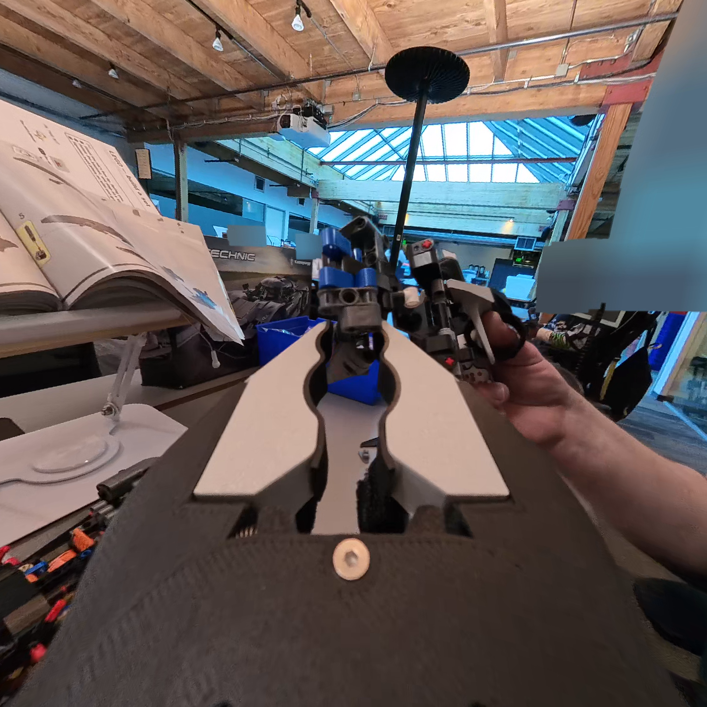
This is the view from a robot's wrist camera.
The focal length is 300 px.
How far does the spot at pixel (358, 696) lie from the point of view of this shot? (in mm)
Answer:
The spot at pixel (358, 696) sits 37 millimeters from the camera.
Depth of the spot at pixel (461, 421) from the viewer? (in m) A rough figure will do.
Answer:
From the lens, the spot at pixel (461, 421) is about 0.08 meters away.
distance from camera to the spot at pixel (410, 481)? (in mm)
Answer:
The spot at pixel (410, 481) lies at roughly 67 millimeters from the camera.
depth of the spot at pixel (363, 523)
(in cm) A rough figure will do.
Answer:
The z-distance from the camera to the spot at pixel (363, 523) is 27 centimeters.
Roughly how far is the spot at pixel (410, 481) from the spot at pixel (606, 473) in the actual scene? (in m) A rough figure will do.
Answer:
The straight-line distance between the spot at pixel (410, 481) and the spot at pixel (606, 473) is 0.31 meters.
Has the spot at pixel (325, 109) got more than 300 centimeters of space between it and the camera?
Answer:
yes
